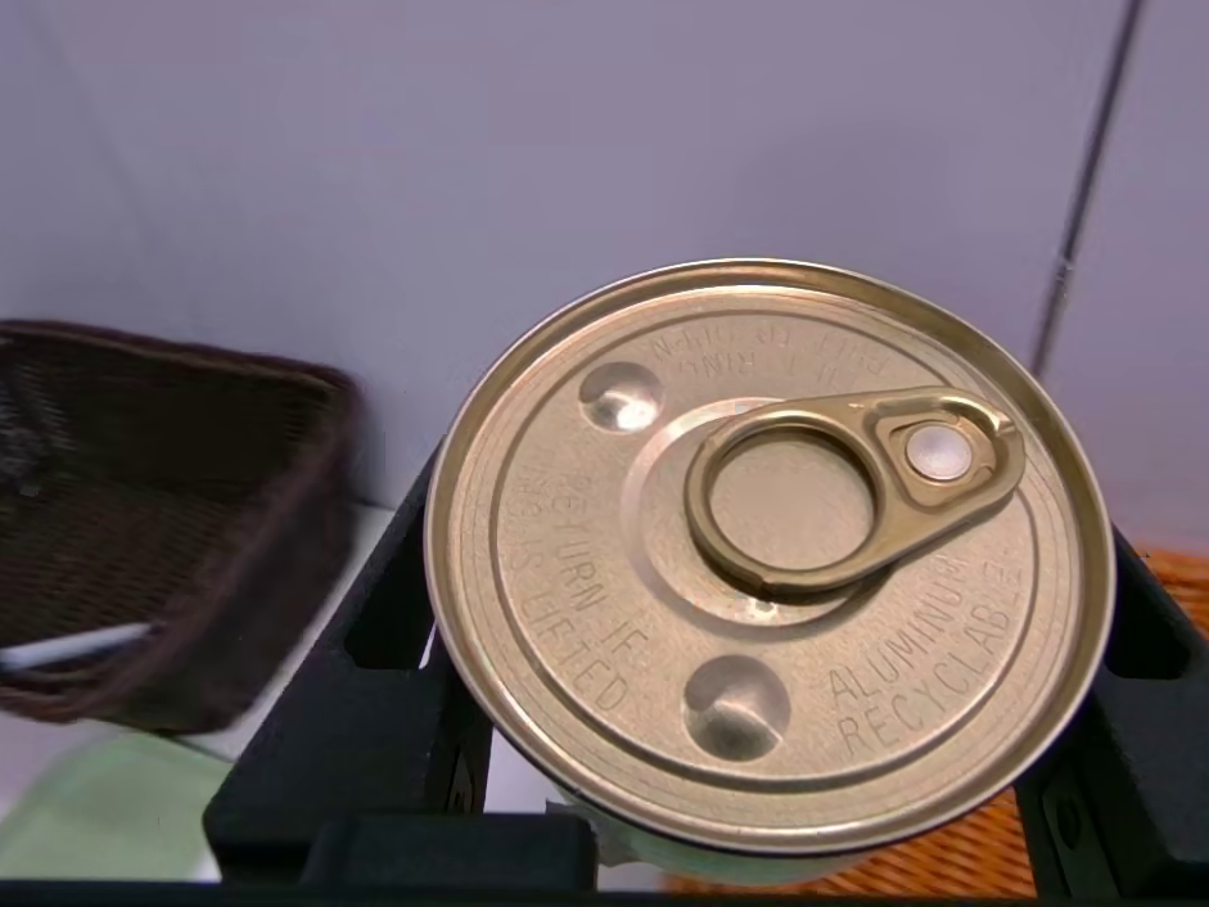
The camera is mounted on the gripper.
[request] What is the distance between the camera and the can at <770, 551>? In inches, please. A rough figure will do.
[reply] 3 in
